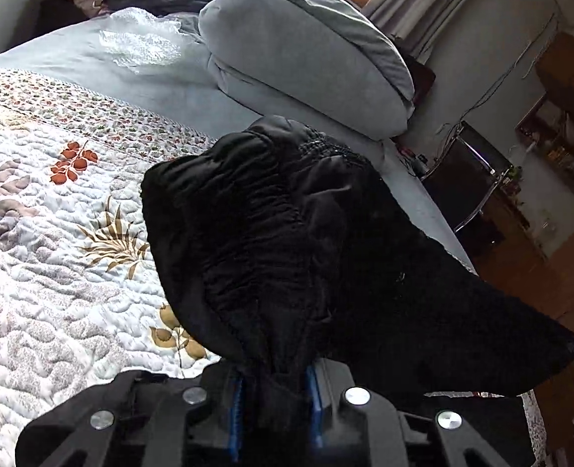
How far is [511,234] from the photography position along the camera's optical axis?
1.666 metres

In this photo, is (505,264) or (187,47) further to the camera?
(505,264)

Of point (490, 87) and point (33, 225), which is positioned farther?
point (490, 87)

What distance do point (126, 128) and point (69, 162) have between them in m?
0.146

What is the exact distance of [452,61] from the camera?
165.7cm

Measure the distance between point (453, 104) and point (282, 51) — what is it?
6.025 ft

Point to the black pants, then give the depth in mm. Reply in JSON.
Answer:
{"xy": [298, 246], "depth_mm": 106}

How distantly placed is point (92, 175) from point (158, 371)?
9.85 inches

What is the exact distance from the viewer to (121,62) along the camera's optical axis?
0.557 metres

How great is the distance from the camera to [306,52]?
0.663 m

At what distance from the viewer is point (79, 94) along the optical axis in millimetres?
413

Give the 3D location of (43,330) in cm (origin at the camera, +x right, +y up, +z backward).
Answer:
(-18.9, -6.9, -17.3)

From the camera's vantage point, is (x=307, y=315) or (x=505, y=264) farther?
(x=505, y=264)

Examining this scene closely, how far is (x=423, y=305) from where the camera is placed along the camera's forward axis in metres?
0.175

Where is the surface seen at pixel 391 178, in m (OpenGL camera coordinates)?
(0.399, 0.214, -1.116)

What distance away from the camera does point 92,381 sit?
17.4 centimetres

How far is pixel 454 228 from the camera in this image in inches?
56.92

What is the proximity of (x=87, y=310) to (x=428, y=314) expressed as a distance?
261mm
